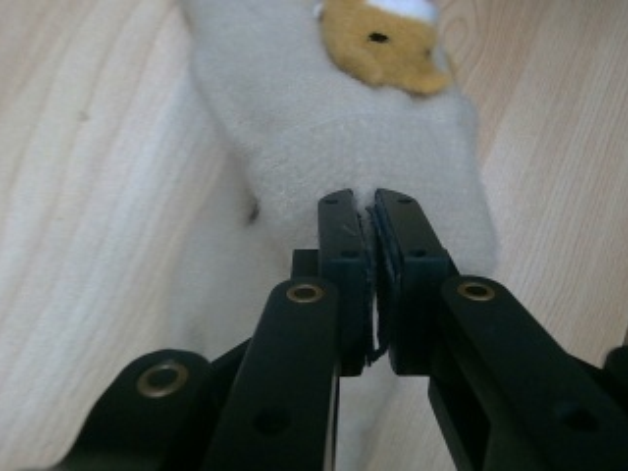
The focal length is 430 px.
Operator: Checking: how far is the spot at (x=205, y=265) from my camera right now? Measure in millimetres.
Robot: About 163 millimetres
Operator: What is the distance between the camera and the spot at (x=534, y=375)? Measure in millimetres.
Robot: About 55 millimetres
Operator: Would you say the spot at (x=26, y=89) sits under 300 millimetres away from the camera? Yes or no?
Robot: Yes
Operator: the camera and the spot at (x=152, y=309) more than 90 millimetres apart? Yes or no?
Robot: Yes
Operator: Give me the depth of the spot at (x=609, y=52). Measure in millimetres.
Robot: About 189 millimetres
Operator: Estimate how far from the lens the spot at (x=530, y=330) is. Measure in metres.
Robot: About 0.06 metres
